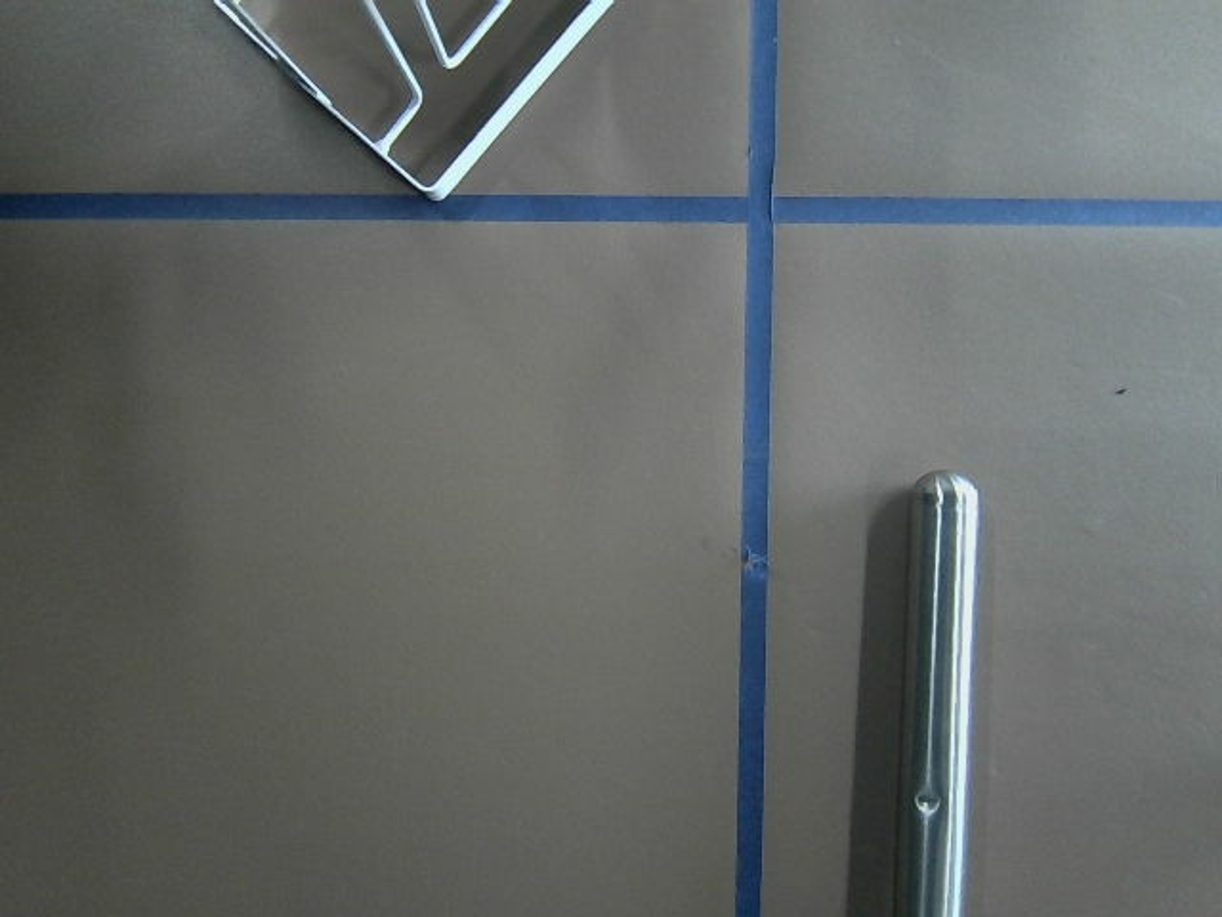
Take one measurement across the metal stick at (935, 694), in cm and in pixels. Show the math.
Real size ≈ 2.4 cm
Edge pixels: (905, 693), (972, 696)
Size in the image = √((972 - 905)² + (696 - 693)²) = 67 px
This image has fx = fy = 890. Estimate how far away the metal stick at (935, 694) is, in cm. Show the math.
Distance from the camera = focal length × real size / size in the image = 890 × 2.4 / 67 = 31.9 cm
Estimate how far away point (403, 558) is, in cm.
34.0
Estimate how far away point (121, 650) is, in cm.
34.3
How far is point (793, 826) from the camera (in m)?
0.340
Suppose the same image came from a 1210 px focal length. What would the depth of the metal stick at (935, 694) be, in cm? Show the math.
Distance from the camera = focal length × real size / size in the image = 1210 × 2.4 / 67 = 43.3 cm
